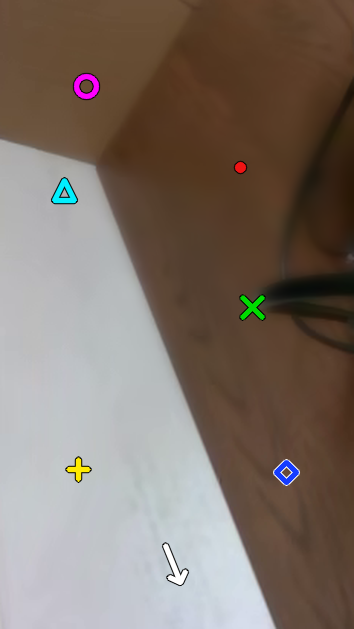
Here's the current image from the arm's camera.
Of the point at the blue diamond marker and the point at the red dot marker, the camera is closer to the point at the blue diamond marker.
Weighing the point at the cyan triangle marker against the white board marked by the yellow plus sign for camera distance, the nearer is the white board marked by the yellow plus sign.
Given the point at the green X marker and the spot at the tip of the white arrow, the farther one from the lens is the point at the green X marker.
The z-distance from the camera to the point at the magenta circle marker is 98.5 cm.
